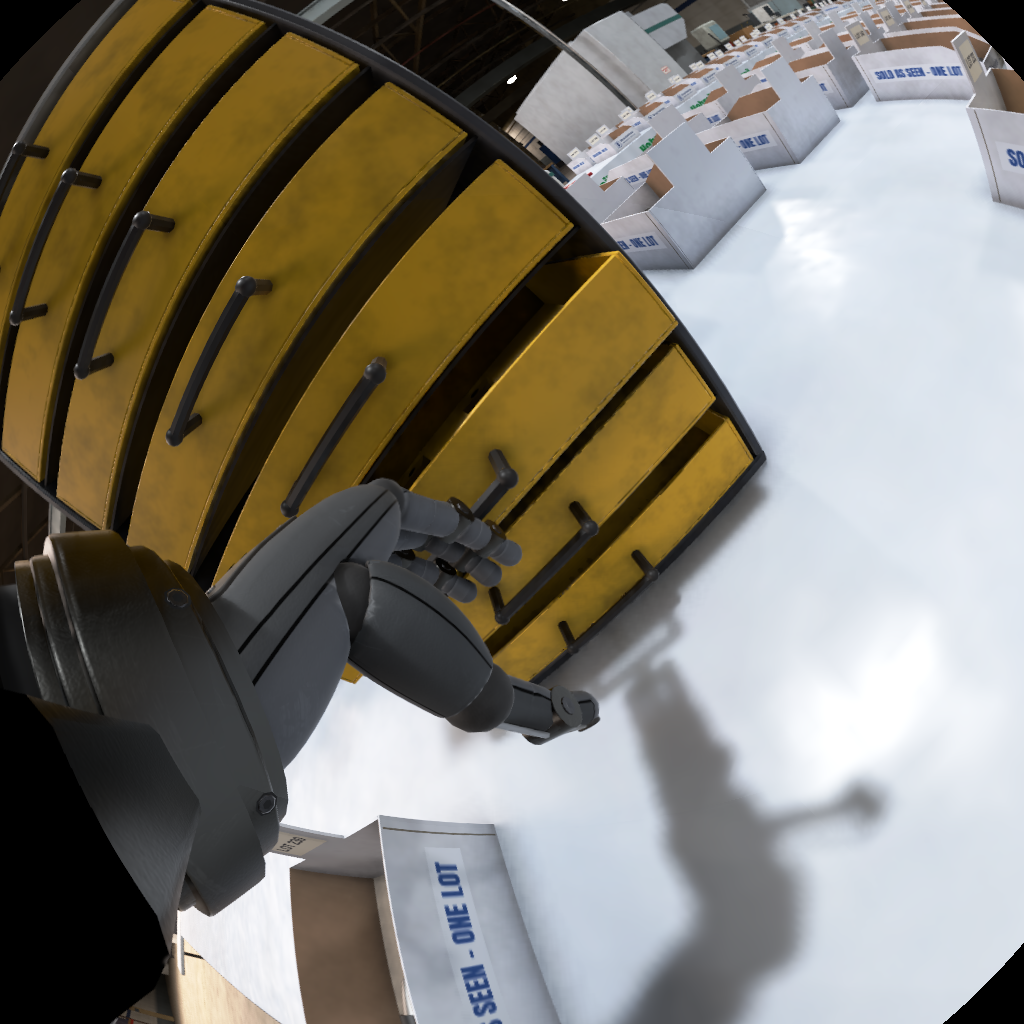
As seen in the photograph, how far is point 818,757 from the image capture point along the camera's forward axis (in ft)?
0.49

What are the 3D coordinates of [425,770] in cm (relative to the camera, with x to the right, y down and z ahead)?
(-10.0, 30.0, 39.4)

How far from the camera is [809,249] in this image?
318 millimetres

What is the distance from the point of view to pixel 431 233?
15.5cm

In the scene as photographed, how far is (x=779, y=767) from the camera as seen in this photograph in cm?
16.5

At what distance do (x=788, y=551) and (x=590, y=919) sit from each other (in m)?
0.30

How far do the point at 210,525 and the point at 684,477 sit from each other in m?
0.32

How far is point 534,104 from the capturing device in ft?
15.10

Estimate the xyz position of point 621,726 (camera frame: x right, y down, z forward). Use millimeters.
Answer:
(81, 160, 264)

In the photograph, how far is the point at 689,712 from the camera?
23.1 cm

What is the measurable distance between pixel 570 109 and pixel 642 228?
7.39 metres

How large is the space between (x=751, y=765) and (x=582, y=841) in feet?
0.45

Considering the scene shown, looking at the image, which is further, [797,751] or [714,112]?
[714,112]

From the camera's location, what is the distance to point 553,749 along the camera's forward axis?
295mm

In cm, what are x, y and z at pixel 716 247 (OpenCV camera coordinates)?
(31.4, -40.6, 47.1)

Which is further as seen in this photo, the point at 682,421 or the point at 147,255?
the point at 682,421

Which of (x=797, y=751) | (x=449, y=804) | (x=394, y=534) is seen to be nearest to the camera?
(x=394, y=534)

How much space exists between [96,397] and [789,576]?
447mm

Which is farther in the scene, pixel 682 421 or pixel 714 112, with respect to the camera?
pixel 714 112

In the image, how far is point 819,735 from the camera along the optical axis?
157 millimetres

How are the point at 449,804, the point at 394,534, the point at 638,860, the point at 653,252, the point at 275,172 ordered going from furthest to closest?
the point at 653,252 → the point at 449,804 → the point at 638,860 → the point at 275,172 → the point at 394,534

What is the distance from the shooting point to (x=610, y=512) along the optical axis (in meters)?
0.26

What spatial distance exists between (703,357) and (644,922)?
37.0 cm
